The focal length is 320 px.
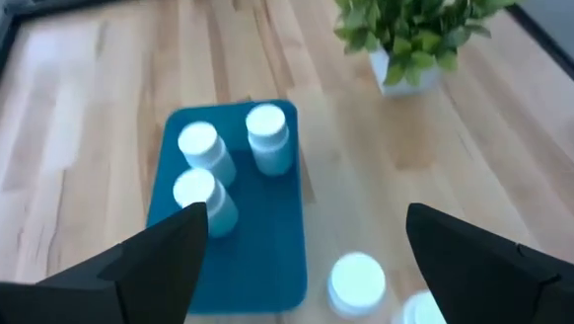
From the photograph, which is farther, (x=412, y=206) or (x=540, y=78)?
(x=540, y=78)

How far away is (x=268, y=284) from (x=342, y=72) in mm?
272

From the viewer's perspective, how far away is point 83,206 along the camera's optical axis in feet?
1.121

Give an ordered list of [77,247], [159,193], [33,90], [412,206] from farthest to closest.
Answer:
1. [33,90]
2. [77,247]
3. [159,193]
4. [412,206]

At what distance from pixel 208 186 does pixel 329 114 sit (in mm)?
182

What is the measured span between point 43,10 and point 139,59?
0.252m

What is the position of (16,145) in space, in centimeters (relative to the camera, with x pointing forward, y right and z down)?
(39.7, -34.5, -2.1)

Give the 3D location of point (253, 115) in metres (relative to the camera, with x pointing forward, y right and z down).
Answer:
(0.296, -0.031, -0.043)

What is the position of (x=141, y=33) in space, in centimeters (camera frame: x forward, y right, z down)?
(49.3, -22.7, -20.1)

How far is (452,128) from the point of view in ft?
1.164

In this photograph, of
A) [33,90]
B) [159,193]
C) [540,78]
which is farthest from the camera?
[33,90]

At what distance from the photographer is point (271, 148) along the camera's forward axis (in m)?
0.299

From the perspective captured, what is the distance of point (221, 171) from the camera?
0.310 metres

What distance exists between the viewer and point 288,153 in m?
0.319

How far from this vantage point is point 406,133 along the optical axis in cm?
35.6

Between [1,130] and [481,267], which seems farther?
[1,130]

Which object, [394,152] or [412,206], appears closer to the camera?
[412,206]

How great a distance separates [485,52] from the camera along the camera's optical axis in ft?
1.342

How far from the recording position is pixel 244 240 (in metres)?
0.308

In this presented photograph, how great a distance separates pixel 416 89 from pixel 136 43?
40.6 cm

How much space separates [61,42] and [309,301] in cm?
54.0

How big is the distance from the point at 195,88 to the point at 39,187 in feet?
0.709

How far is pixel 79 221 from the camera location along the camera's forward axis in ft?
1.092
